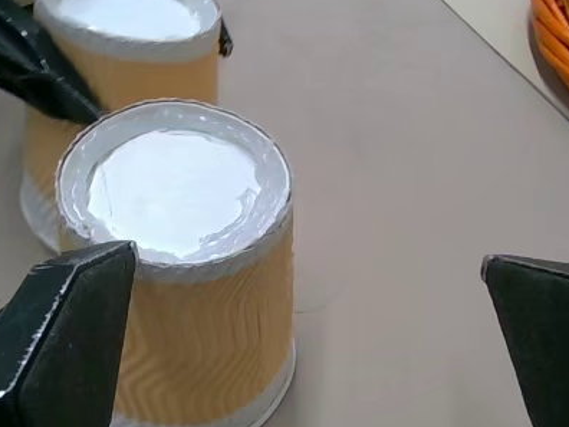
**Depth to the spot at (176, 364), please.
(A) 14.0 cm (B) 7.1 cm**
A

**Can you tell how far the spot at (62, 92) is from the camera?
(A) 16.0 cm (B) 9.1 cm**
A

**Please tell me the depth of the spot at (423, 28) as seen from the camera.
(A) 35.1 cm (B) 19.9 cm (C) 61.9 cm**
A

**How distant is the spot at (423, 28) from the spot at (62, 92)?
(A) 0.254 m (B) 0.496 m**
A

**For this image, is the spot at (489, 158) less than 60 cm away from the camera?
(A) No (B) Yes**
B

